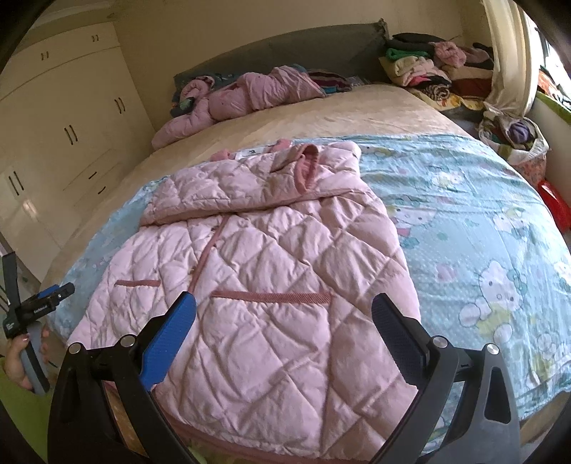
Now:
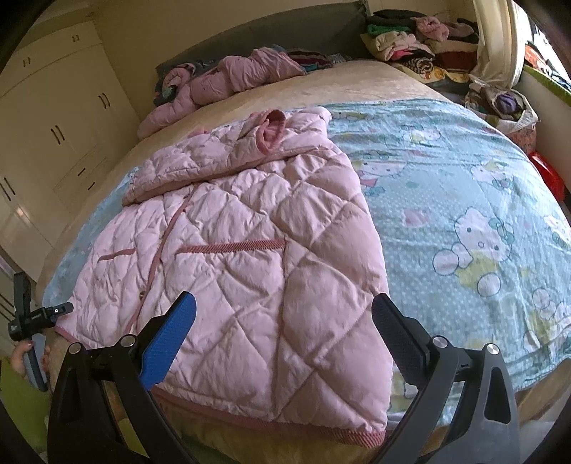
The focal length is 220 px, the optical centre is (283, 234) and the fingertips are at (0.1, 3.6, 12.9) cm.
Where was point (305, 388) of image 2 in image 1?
[352, 432]
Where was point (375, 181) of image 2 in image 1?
[409, 230]
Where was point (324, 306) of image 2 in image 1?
[372, 362]
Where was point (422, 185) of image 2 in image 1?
[451, 237]
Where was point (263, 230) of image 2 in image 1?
[308, 283]
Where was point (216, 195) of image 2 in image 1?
[252, 234]
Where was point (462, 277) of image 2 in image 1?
[482, 328]
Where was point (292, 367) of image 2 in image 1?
[342, 415]
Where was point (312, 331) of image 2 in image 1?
[361, 384]
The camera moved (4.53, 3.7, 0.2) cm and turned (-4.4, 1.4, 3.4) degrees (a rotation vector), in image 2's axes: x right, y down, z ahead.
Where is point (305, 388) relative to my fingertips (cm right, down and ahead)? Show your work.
In image 1: (352, 432)
Lens distortion: too large to triangulate
Depth ≈ 12.3 cm
Right of the camera ≈ 1.5 cm
Down from the camera ≈ 10.6 cm
From the fingertips = (right, down, depth) − fingertips = (1.5, 10.6, 12.3) − (0.1, 3.6, 12.9) = (1.4, 7.0, -0.6) cm
Would the fingertips close on that exact spot? no
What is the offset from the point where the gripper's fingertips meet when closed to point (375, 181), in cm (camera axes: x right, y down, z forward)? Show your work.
In image 1: (409, 230)
Lens distortion: too large to triangulate
Depth ≈ 28.1 cm
Right of the camera ≈ 12.8 cm
Down from the camera ≈ -7.4 cm
From the fingertips = (right, down, depth) − fingertips = (12.8, -7.4, 28.1) − (0.1, 3.6, 12.9) = (12.7, -11.0, 15.2) cm
Would the fingertips close on that exact spot? no
